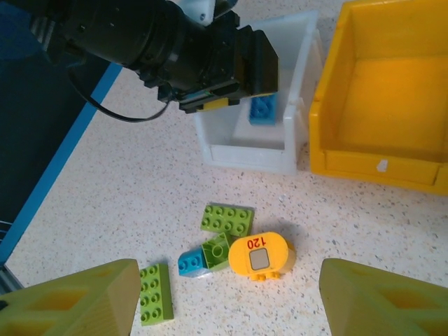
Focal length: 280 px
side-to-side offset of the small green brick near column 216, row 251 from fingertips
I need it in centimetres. 1.2 centimetres left, more or less.
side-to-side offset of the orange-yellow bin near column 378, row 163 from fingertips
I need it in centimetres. 13.5 centimetres right, more or less.
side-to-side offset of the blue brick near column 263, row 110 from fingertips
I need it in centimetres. 4.7 centimetres right, more or less.
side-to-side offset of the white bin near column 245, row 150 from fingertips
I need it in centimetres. 2.0 centimetres right, more or less.
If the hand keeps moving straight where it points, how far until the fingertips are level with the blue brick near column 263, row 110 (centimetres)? Still 28.4 centimetres.
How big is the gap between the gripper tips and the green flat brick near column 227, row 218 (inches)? 9.2 inches in a straight line.
